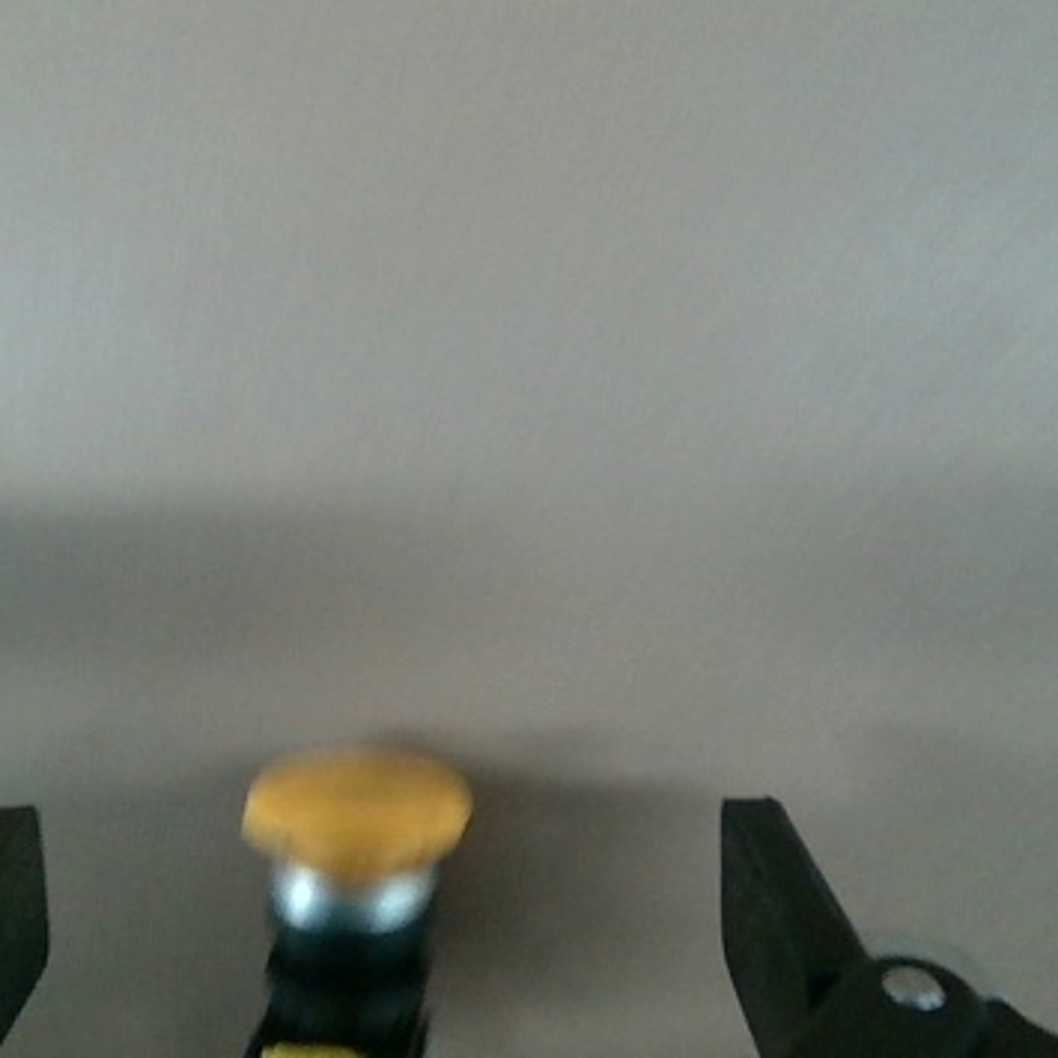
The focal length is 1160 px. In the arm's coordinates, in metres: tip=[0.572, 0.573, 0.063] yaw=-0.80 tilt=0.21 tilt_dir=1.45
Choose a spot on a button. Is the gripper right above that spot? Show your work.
Button: at (356, 874)
Going straight down, the gripper lands at: (443, 725)
Offset right in the image ≈ -0.010 m
Offset up in the image ≈ -0.018 m
Image right, in the arm's axes = (cos(yaw), sin(yaw)) = (cos(-0.80), sin(-0.80)) = (0.697, -0.717)
Image up, in the arm's axes = (-sin(yaw), cos(yaw)) = (0.717, 0.697)
Move = offset right × image right + offset up × image up = -0.010 × (0.697, -0.717) + (-0.018) × (0.717, 0.697) = (-0.020, -0.005) m
Goal = tip + move = (0.572, 0.573) + (-0.020, -0.005) = (0.552, 0.568) m
Length of the move = √((-0.020)² + (-0.005)²) = 0.021 m
Lined up (within 0.02 m)? 0.021 ≥ 0.02, so no
